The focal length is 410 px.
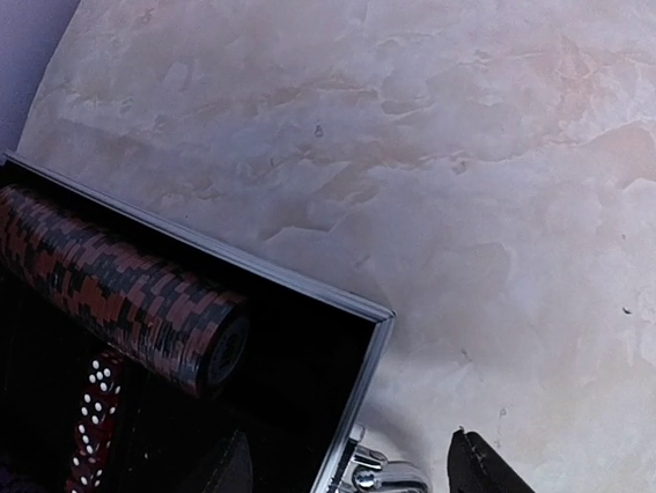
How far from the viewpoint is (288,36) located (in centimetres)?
17.2

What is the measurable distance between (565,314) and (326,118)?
0.123 m

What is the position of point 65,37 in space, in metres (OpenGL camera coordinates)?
(-0.175, 0.138, -0.207)

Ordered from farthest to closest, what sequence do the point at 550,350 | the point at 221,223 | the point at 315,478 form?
1. the point at 221,223
2. the point at 550,350
3. the point at 315,478

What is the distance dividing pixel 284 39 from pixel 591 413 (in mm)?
209

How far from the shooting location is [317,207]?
0.159 m

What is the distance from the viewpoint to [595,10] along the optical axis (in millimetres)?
147

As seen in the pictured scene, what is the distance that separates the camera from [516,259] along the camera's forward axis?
0.142 metres

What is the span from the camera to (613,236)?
0.135 m

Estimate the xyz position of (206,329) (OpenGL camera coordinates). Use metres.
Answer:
(-0.036, -0.024, -0.117)

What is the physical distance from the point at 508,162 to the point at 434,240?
0.043 m

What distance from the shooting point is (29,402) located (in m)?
0.159

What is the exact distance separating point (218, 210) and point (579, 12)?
19.4 centimetres

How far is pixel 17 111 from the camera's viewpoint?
226 mm

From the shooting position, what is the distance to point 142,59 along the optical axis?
188mm

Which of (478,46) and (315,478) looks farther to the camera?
(478,46)

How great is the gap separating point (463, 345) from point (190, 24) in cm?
20.0

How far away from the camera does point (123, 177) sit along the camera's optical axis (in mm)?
180

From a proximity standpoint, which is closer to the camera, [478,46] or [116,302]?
[116,302]

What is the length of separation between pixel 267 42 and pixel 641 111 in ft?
0.574

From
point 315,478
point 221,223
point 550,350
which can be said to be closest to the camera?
point 315,478

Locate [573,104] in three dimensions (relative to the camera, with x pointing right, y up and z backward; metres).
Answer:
(0.103, 0.061, -0.144)
